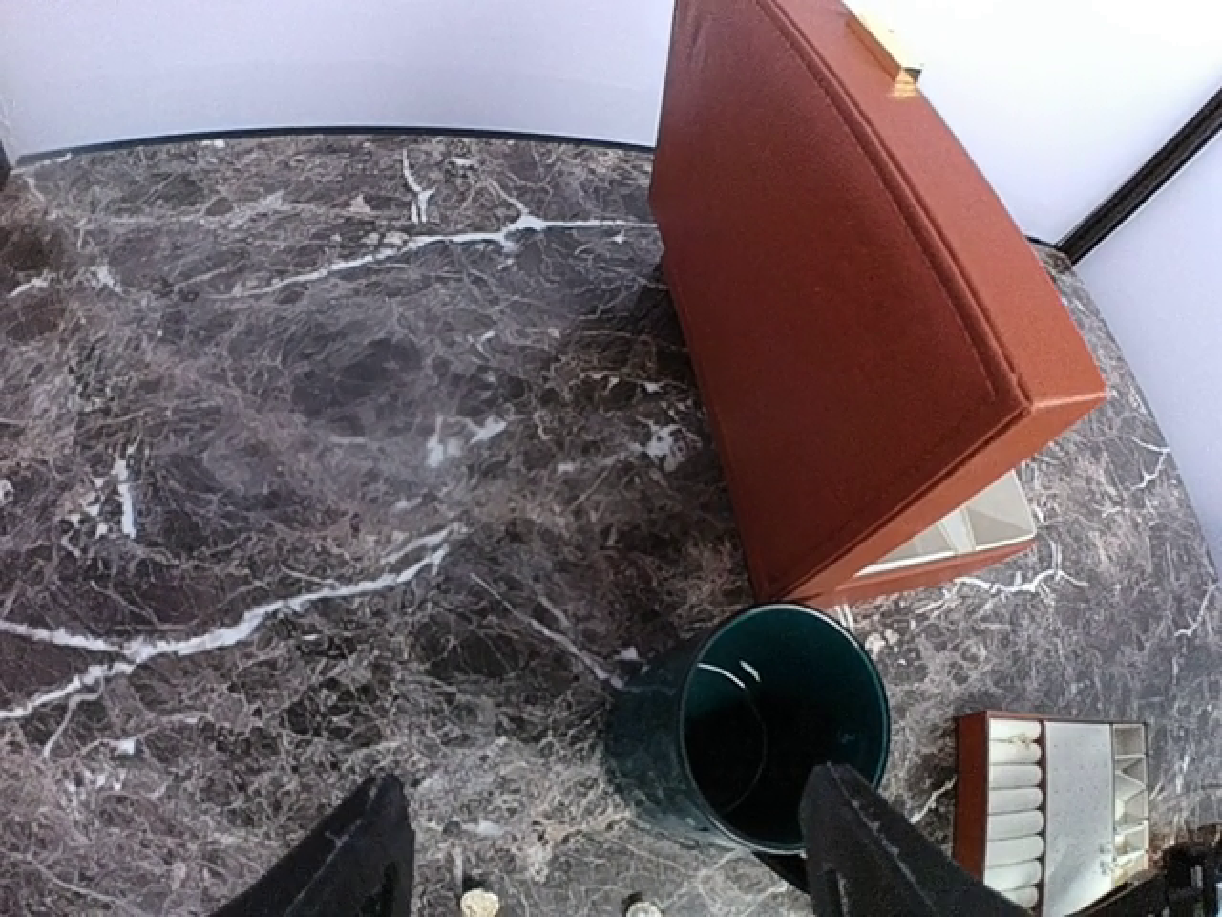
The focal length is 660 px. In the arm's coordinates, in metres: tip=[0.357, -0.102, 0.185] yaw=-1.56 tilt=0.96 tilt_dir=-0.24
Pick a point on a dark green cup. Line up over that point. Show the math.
Dark green cup: pixel (718, 734)
Going straight down, the gripper lands at: (464, 795)
Error right in the image ≈ 0.111 m
Error up in the image ≈ 0.028 m
Image right, in the arm's axes = (cos(yaw), sin(yaw)) = (cos(-1.56), sin(-1.56)) = (0.011, -1.000)
Image up, in the arm's axes = (-sin(yaw), cos(yaw)) = (1.000, 0.011)
Move = error right · image right + error up · image up = 0.111 · (0.011, -1.000) + 0.028 · (1.000, 0.011) = (0.029, -0.111) m
Goal = tip + move = (0.357, -0.102) + (0.029, -0.111) = (0.386, -0.213) m
Distance to move = √(0.029² + (-0.111)²) = 0.115 m
Lined up before the move (within 0.02 m)? 0.115 ≥ 0.02, so no
